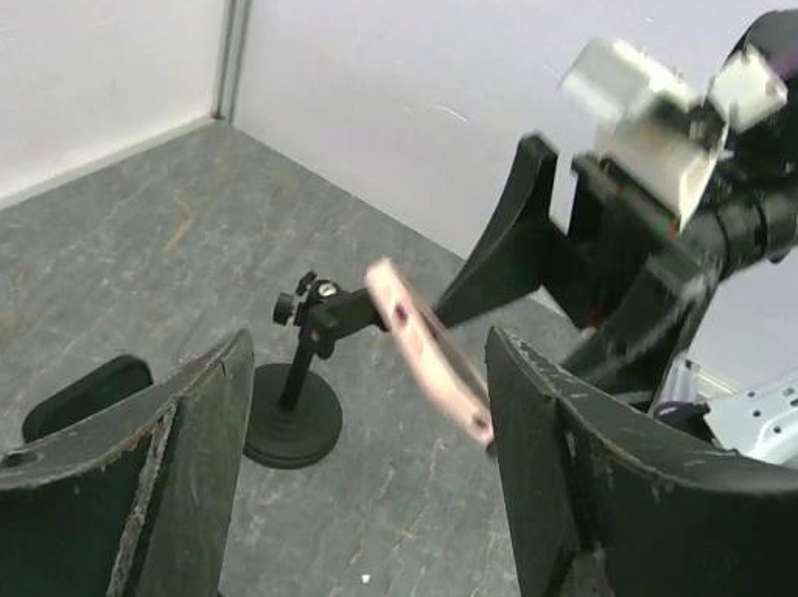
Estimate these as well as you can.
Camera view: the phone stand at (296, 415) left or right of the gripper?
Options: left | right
left
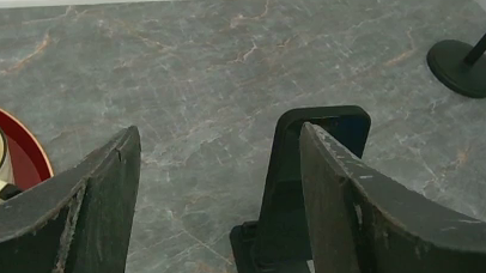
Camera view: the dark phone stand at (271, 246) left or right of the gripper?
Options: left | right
right
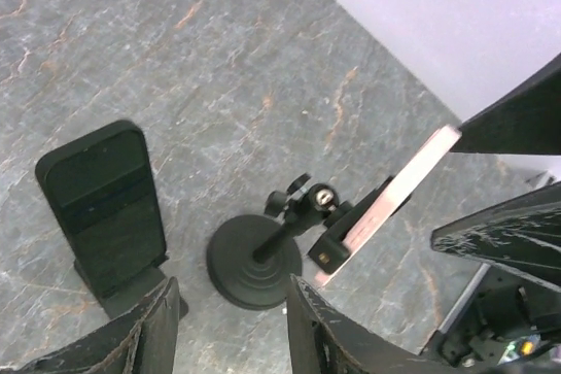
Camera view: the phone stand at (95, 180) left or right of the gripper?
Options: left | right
left
